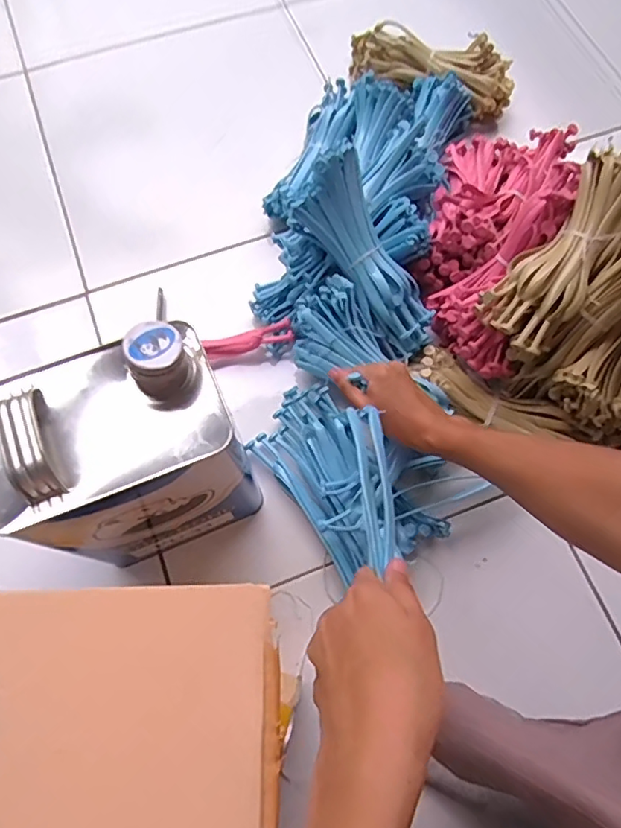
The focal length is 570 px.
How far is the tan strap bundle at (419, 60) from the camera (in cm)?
77.1
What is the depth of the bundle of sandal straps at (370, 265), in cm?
60.4
